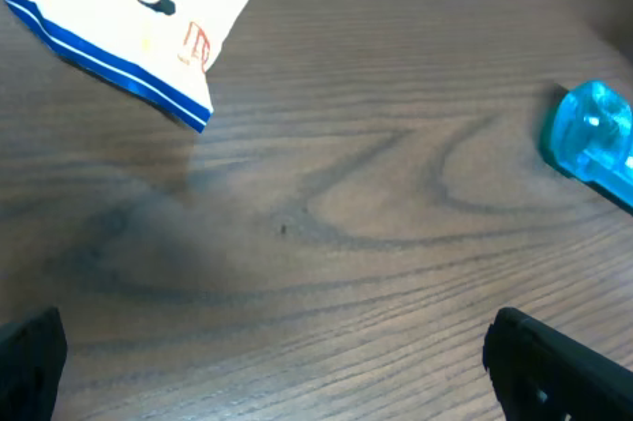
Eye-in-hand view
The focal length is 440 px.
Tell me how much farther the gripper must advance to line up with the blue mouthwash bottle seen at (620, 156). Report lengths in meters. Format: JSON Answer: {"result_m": 0.199}
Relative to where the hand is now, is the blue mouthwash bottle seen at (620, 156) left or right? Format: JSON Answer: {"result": "right"}
